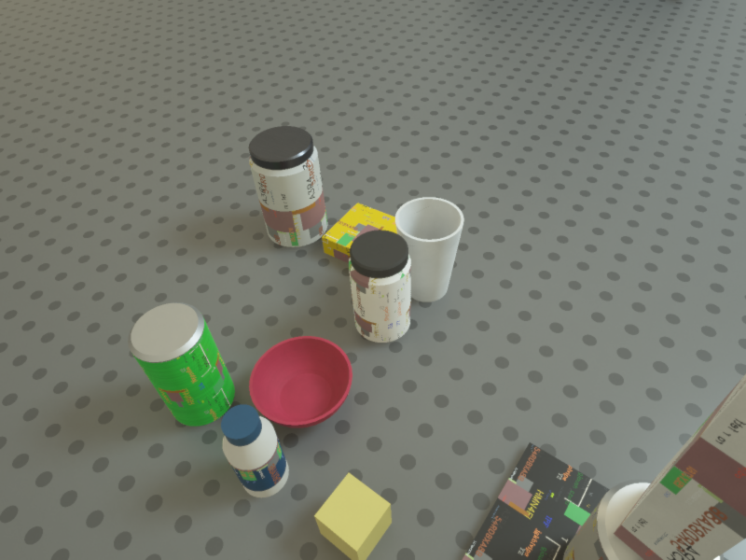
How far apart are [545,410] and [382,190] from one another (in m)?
0.40

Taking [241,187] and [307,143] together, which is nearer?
[307,143]

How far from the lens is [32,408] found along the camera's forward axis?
54.7 cm

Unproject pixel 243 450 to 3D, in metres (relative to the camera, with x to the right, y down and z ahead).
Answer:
(-0.103, 0.136, 0.414)

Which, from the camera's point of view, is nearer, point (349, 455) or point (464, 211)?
point (349, 455)

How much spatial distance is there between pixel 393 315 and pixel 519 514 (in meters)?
0.22

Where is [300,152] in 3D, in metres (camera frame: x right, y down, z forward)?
(-0.084, -0.148, 0.603)

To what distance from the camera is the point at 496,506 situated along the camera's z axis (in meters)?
0.45

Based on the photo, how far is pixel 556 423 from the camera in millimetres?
507

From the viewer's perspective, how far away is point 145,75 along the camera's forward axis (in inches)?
42.57

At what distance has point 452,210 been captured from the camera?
57.5cm

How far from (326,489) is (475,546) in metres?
0.14

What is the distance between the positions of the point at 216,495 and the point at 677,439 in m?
0.43

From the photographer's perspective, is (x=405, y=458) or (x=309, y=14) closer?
(x=405, y=458)

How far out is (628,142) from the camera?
83.0 cm

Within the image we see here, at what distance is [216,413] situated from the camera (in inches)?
20.31

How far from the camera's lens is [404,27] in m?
1.19
